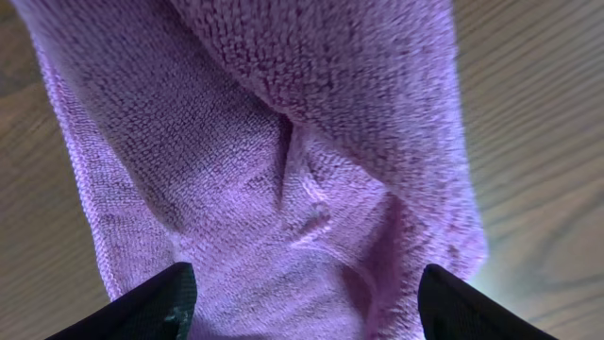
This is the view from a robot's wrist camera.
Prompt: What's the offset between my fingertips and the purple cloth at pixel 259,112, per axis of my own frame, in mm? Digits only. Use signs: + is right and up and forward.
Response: [-17, 40, 46]

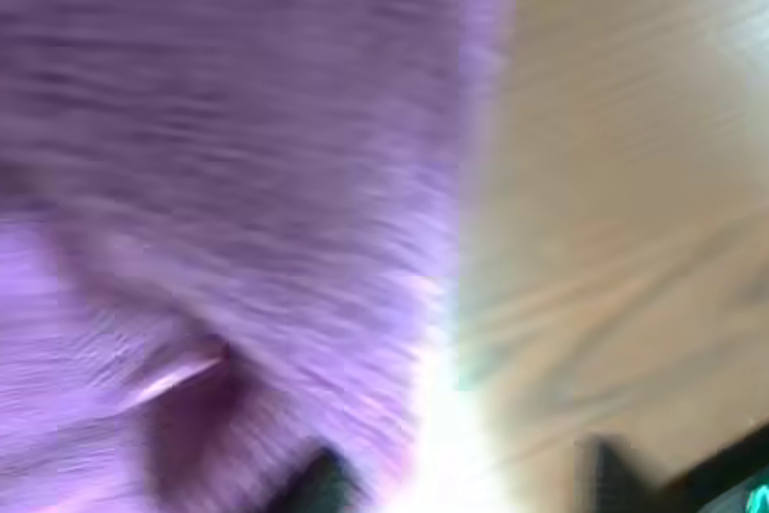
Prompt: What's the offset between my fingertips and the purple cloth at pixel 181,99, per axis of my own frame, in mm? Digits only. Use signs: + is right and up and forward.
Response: [-45, 54, 25]

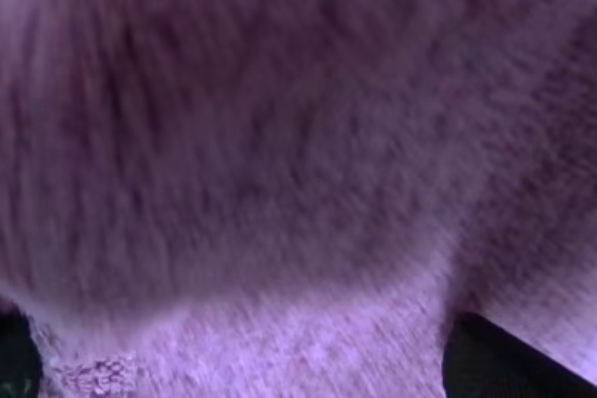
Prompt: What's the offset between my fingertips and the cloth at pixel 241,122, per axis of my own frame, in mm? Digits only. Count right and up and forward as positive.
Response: [2, 43, 3]

